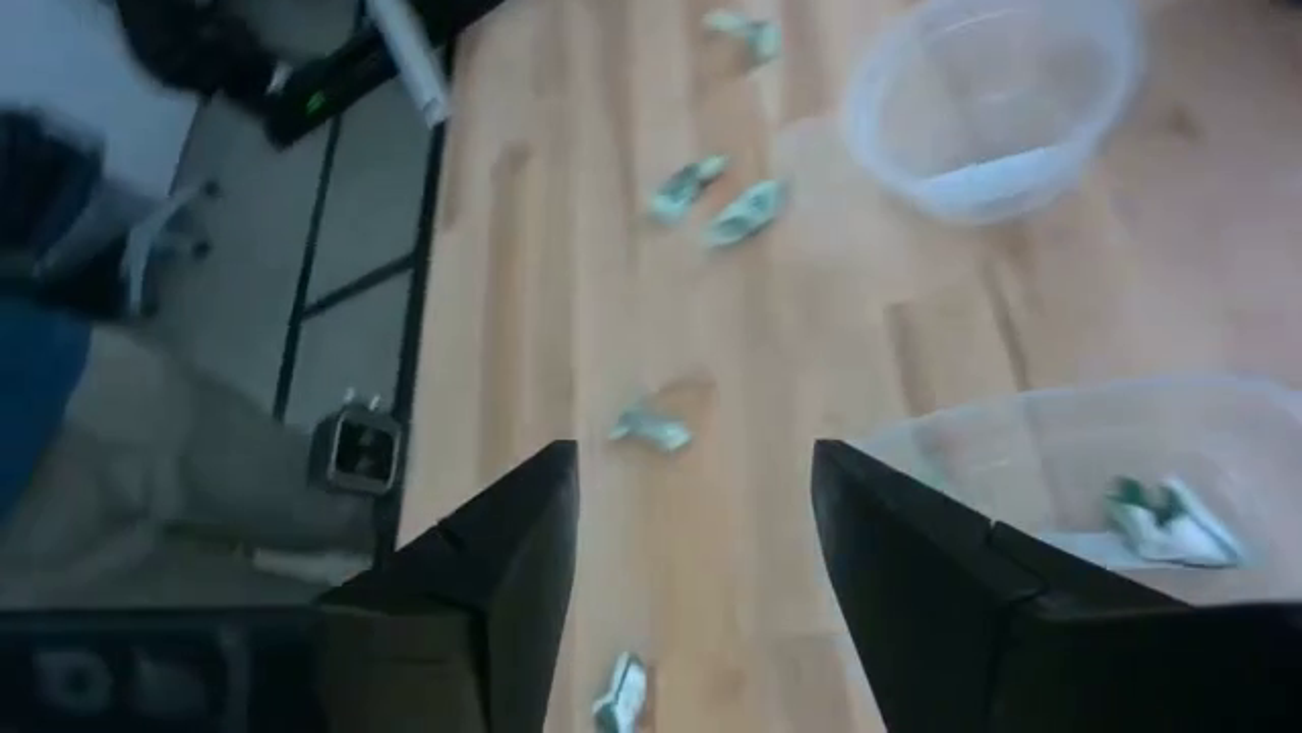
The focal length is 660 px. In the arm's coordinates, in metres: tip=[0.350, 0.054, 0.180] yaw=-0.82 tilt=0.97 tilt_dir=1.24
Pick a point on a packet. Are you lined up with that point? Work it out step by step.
Packet: at (1160, 518)
Spot straight below the gripper: (958, 596)
Offset right in the image ≈ 0.067 m
Offset up in the image ≈ 0.016 m
Image right, in the arm's axes = (cos(yaw), sin(yaw)) = (cos(-0.82), sin(-0.82)) = (0.682, -0.731)
Image up, in the arm's axes = (-sin(yaw), cos(yaw)) = (0.731, 0.682)
Move = offset right × image right + offset up × image up = 0.067 × (0.682, -0.731) + 0.016 × (0.731, 0.682) = (0.057, -0.038) m
Target = tip + move = (0.350, 0.054) + (0.057, -0.038) = (0.407, 0.016) m
Distance to move = √(0.057² + (-0.038)²) = 0.069 m
Lined up (within 0.02 m)? 0.069 ≥ 0.02, so no
